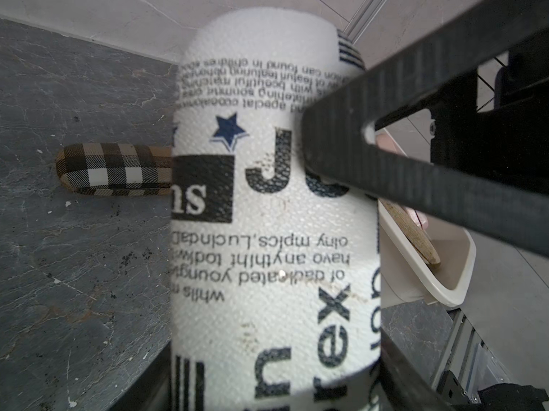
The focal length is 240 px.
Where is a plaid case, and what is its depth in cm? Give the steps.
Pixel: (101, 170)
Edges: (113, 143), (113, 195)
Span in pixels = 195 - 143 = 52 px
Real span ~ 5.8 cm
Distance = focal length * real span / span in pixels = 240 * 5.8 / 52 = 26.8 cm
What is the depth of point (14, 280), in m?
0.202
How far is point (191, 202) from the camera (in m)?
0.062
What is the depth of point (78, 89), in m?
0.335
